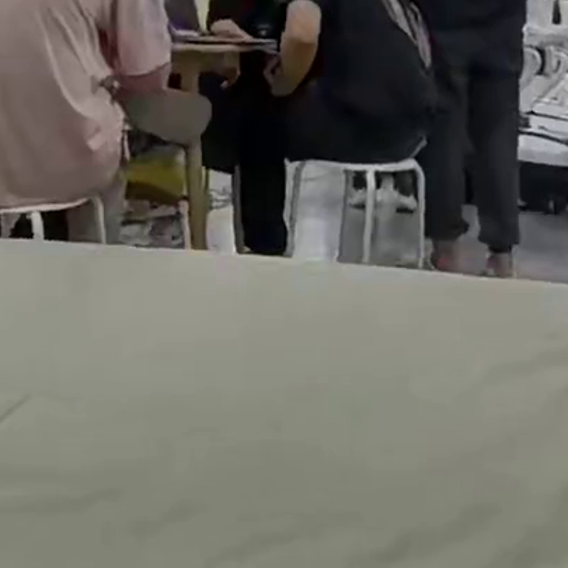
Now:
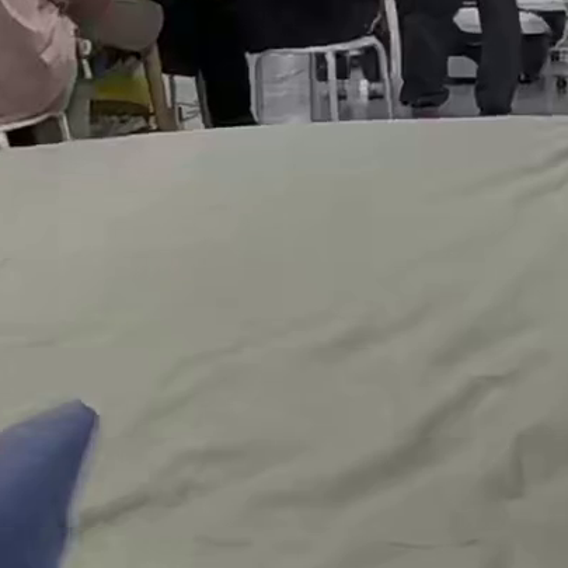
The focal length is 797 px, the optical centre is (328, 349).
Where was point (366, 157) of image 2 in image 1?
[415, 315]
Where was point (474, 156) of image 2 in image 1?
[521, 329]
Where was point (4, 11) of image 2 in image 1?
[57, 91]
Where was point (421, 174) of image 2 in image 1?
[470, 346]
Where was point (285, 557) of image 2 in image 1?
out of view
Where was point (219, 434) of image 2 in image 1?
out of view
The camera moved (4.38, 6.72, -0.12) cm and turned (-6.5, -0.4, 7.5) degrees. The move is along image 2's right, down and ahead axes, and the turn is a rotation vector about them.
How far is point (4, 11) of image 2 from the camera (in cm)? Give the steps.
Match in image 1: (57, 91)
Lens distortion: too large to triangulate
Estimated depth ≈ 133.5 cm
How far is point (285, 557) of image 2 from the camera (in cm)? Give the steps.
Match in image 1: out of view, so can't triangulate
Estimated depth ≈ 33.5 cm
